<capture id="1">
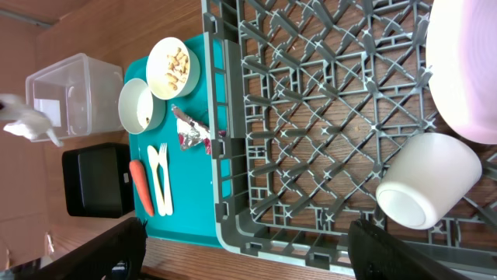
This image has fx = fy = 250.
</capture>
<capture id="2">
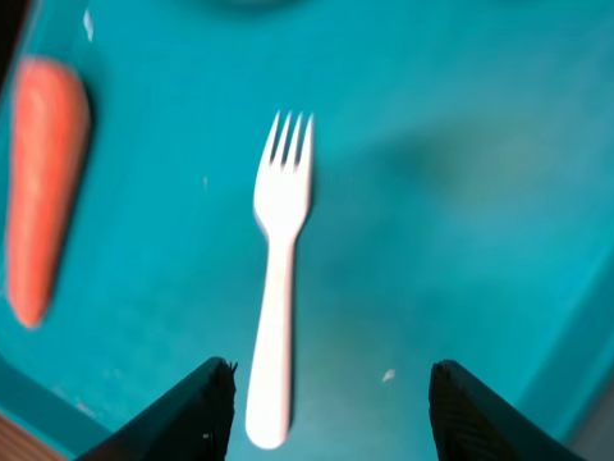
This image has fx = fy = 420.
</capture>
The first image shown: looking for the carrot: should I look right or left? left
